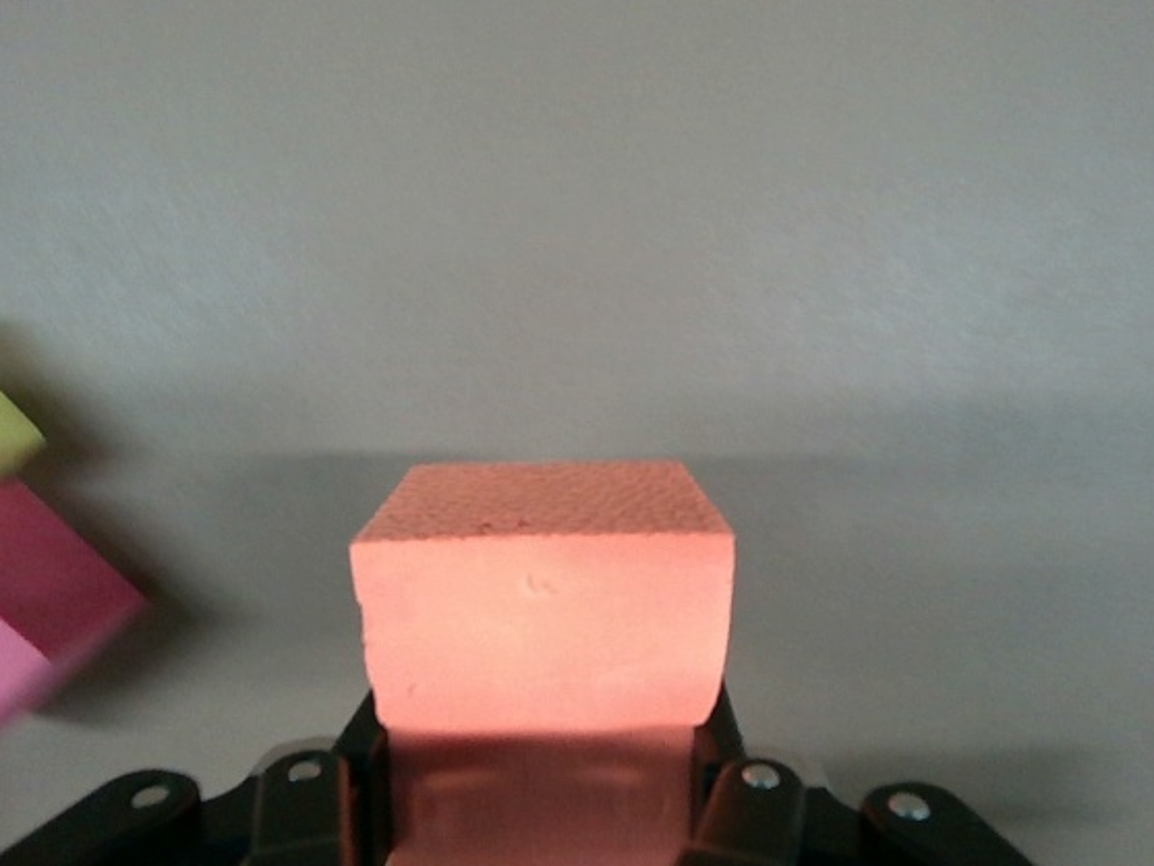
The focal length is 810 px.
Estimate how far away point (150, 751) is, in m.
0.283
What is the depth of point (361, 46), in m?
0.268
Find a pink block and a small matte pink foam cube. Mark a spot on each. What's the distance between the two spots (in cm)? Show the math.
Pink block: at (27, 601), depth ≈ 23.1 cm
Small matte pink foam cube: at (539, 597), depth ≈ 12.1 cm
Gap in the image plane ≈ 15.9 cm
Depth gap = 23.1 - 12.1 = 11.0 cm
Total distance = sqrt(gap in the image plane^2 + depth gap^2) = sqrt(15.9^2 + 11.0^2) = 19.3 cm
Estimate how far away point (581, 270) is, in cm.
28.1
